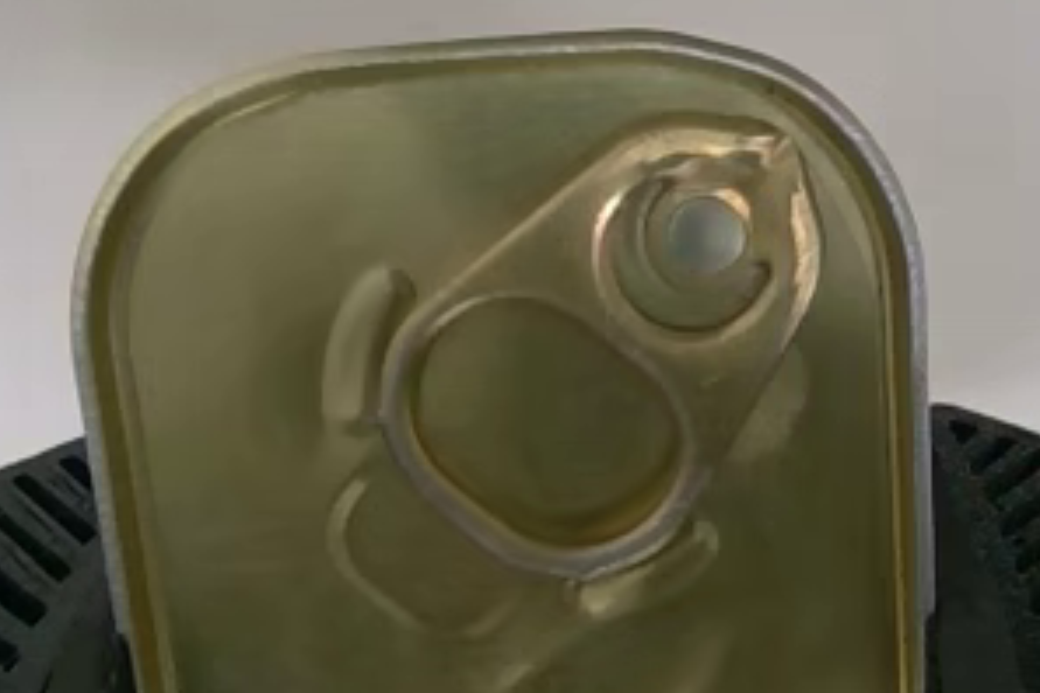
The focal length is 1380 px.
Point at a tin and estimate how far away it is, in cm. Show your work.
Location: (505, 687)
Edge pixels: (128, 630), (929, 609)
Apparent size = √((929 − 128)² + (630 − 609)²) = 801 px
True size ≈ 5.3 cm
Distance from the camera = focal length × true size / apparent size = 1380 × 5.3 / 801 = 9.1 cm
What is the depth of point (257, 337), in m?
0.089
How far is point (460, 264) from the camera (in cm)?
8.9
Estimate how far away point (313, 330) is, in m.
0.089
